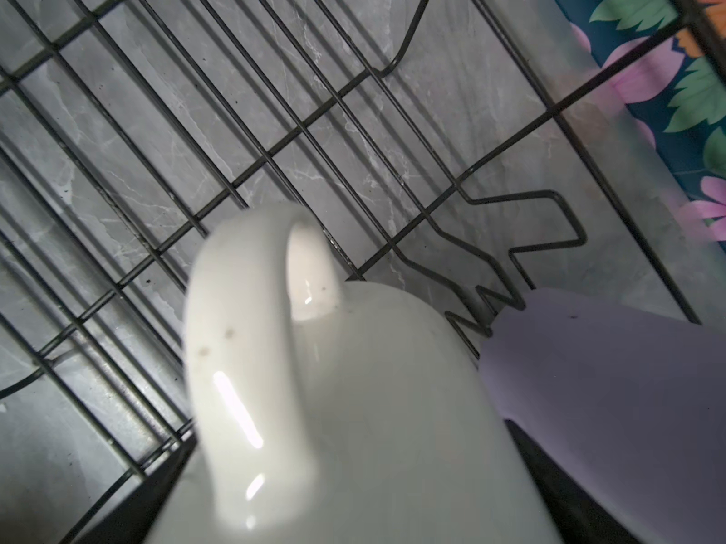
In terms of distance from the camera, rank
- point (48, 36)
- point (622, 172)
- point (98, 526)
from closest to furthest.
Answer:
point (98, 526), point (48, 36), point (622, 172)

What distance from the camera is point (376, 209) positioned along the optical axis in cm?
19.4

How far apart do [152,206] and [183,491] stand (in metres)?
0.161

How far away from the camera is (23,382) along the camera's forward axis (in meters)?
0.169

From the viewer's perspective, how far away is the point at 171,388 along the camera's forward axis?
181mm

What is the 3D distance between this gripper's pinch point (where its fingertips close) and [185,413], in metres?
0.139

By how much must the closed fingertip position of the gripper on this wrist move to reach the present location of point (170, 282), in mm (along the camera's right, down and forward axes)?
(-111, -42, 82)

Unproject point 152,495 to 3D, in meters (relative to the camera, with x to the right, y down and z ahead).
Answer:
(-0.049, 0.048, 0.071)

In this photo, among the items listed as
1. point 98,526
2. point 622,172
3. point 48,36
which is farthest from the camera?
point 622,172

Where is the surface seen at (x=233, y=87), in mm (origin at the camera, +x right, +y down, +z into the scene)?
(-78, -105, 178)

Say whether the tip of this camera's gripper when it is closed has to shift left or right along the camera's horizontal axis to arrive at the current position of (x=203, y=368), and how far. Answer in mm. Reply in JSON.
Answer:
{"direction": "left", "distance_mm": 24}

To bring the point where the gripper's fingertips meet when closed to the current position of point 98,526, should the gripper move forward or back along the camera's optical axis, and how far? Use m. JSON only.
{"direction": "back", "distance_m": 0.034}

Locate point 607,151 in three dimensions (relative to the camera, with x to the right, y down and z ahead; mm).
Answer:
(173, -81, 219)

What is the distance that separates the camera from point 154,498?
7.0 cm

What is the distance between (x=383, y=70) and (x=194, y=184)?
0.134m

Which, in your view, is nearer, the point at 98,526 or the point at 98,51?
the point at 98,526

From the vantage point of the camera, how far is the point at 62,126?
0.167 meters

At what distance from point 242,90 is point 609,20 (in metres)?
0.256

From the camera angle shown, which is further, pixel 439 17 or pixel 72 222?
pixel 439 17

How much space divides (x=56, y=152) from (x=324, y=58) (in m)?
0.163

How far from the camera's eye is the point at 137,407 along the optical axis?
0.588 feet

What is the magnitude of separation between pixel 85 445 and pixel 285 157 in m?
0.197

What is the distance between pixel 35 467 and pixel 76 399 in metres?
0.042

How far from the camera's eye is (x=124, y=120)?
17.1 centimetres

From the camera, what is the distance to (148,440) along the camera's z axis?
18.1 cm

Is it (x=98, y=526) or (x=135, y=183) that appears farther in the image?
(x=135, y=183)

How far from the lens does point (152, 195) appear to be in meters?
0.175
